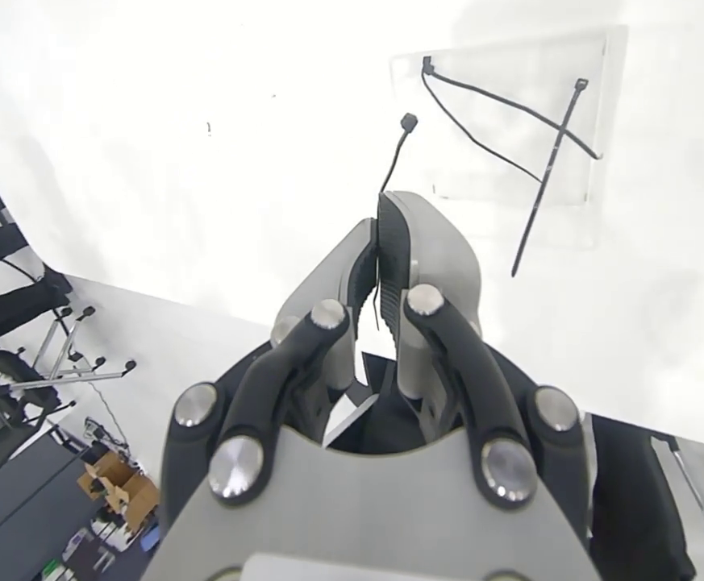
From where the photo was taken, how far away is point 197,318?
2.025 m

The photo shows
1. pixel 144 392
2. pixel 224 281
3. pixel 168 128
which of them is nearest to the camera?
pixel 168 128

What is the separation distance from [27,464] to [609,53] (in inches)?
197.50

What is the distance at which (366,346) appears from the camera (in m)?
0.342

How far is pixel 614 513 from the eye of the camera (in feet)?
2.190

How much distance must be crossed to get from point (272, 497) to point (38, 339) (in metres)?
3.926

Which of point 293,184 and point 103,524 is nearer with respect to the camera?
point 293,184

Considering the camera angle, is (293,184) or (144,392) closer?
(293,184)

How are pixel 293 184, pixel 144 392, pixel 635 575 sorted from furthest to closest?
pixel 144 392 > pixel 635 575 > pixel 293 184

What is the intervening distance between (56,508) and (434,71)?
16.203 feet

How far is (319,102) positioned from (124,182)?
268 mm

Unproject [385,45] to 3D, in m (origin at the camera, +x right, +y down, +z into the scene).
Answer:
(0.019, -0.138, 0.176)

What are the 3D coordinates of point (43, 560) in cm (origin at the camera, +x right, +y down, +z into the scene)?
(-257.3, 216.8, 379.5)

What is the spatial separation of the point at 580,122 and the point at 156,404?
3.418 m

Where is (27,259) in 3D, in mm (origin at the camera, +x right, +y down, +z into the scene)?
(-2187, -258, 2612)

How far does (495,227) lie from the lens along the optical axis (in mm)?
214

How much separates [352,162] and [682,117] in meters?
0.177

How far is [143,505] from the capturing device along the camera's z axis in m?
4.119

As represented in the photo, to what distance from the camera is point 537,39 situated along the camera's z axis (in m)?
0.143

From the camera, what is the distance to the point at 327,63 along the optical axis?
0.650 ft

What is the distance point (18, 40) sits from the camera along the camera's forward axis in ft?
1.059

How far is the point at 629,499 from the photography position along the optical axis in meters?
0.684

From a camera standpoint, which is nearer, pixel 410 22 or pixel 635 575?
pixel 410 22
